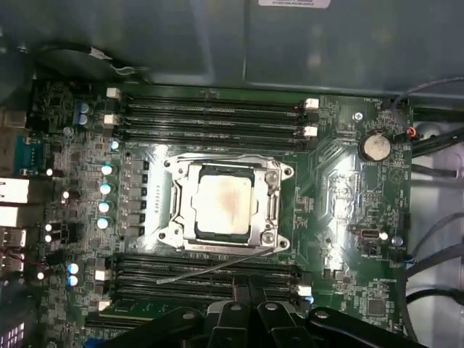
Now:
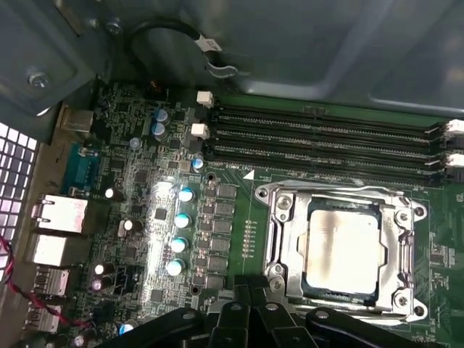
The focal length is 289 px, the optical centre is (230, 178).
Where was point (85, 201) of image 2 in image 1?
[28, 181]
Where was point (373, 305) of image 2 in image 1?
[247, 242]
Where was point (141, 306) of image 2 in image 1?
[84, 251]
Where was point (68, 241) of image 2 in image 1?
[19, 210]
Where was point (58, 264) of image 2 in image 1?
[15, 226]
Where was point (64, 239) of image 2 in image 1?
[16, 208]
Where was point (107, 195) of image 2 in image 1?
[48, 173]
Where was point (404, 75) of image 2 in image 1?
[258, 67]
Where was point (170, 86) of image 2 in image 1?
[92, 81]
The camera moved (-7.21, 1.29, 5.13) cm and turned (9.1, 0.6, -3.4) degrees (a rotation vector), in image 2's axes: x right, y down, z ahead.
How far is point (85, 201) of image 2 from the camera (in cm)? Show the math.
Match in image 1: (28, 181)
Lens distortion: small
Corrected for the turn = (28, 181) rotated by (-9.1, -0.6, 3.4) degrees = (20, 215)
Disparity in x = 20 - 85 = -65 px
Pixels from centre = 20 - 230 = -210 px
Depth = (focal length * move right - pixels from centre * move ahead) / disparity = (289 * (-7.21) - (-210) * 5.13) / (-65) = (-2083.69 - (-1077.3)) / (-65) = -1006.39 / (-65) = 15.5 cm
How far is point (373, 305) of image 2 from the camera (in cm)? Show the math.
Match in image 1: (247, 242)
Lens distortion: small
Corrected for the turn = (247, 242) rotated by (-9.1, -0.6, 3.4) degrees = (239, 293)
Disparity in x = 239 - 373 = -134 px
Pixels from centre = 239 - 230 = 9 px
Depth = (focal length * move right - pixels from centre * move ahead) / disparity = (289 * (-7.21) - 9 * 5.13) / (-134) = (-2083.69 - 46.17) / (-134) = -2129.86 / (-134) = 15.9 cm
